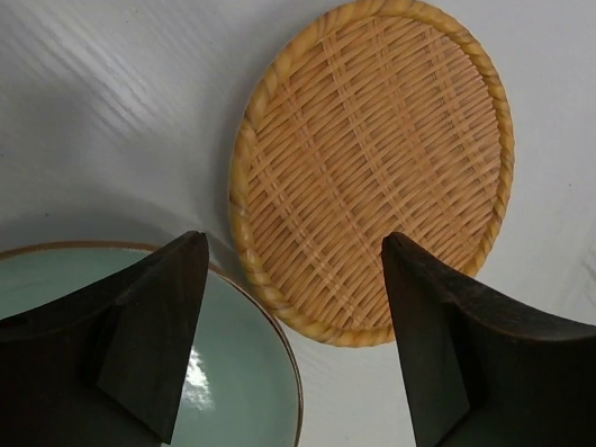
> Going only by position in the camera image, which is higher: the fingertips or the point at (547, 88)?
The point at (547, 88)
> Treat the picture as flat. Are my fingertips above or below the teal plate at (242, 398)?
Above
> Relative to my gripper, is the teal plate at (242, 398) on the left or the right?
Left
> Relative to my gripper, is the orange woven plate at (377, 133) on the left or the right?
Right
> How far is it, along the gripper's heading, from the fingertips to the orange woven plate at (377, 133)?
0.080 meters
